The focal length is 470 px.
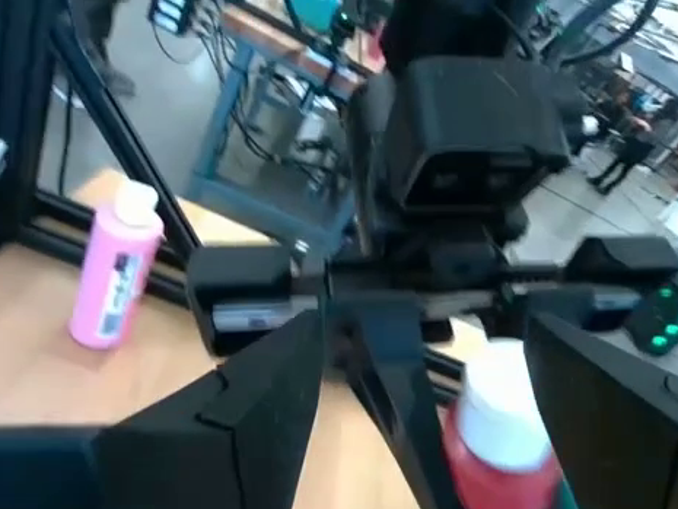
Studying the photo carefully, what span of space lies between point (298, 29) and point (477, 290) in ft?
5.684

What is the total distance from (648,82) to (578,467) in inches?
220.15

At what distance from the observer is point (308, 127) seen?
2760mm

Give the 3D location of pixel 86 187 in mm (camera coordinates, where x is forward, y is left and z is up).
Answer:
(613, 308, 83)

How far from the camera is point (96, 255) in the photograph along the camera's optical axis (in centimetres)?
39.7

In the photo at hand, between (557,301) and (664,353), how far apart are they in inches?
143.18

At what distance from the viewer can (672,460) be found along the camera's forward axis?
0.057 metres

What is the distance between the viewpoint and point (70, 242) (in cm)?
51.8

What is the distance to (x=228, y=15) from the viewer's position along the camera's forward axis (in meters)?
1.541

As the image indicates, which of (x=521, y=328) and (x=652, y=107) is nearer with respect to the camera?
(x=521, y=328)

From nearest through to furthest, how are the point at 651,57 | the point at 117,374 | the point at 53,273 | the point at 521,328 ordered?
1. the point at 521,328
2. the point at 117,374
3. the point at 53,273
4. the point at 651,57

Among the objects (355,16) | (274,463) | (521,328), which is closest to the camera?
(274,463)

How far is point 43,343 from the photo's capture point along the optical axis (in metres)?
0.438

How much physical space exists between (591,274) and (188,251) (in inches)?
15.85

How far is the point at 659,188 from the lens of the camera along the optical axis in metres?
4.288

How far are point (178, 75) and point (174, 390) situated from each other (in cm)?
289.4

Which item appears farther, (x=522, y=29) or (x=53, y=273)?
(x=53, y=273)

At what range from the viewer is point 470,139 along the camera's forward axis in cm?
13.1

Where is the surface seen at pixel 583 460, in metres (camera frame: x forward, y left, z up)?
(0.078, -0.042, -0.036)

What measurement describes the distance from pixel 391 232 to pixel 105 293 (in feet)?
1.070

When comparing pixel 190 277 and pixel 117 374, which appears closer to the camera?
pixel 190 277

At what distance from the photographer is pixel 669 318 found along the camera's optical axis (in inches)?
116.59

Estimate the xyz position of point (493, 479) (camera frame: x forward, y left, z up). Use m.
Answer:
(0.114, -0.038, -0.056)
